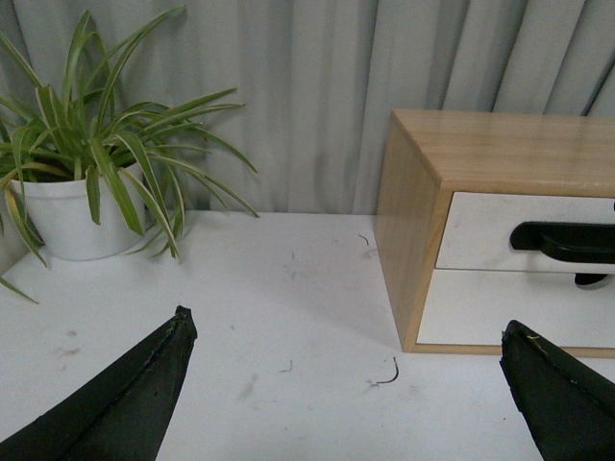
<question>Would the drawer at pixel (x=481, y=221) remain out ahead of the end effector after it moves 100mm forward?
[A] No [B] Yes</question>
<answer>B</answer>
<question>Is the drawer at pixel (x=481, y=221) positioned to the left or right of the gripper in this frame?
[A] left [B] right</question>
<answer>B</answer>
